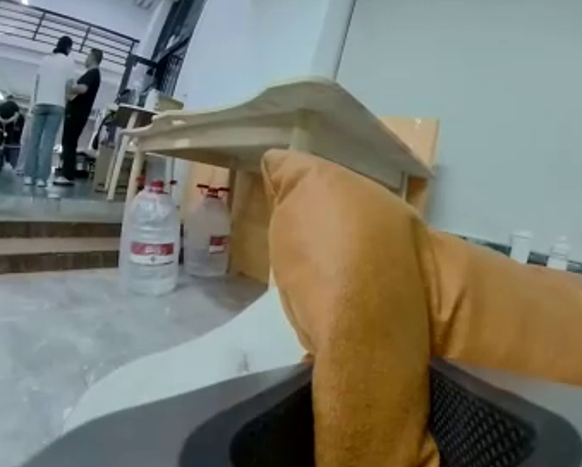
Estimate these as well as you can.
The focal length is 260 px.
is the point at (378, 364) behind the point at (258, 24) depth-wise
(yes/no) no
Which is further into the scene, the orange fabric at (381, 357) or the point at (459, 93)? Probably the point at (459, 93).
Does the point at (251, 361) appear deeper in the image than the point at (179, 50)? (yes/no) no
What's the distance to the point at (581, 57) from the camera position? The depth is 56.0 cm.
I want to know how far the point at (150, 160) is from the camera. The camera is 249.2 cm from the point at (150, 160).
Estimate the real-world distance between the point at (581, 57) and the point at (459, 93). roughly 66.9 cm
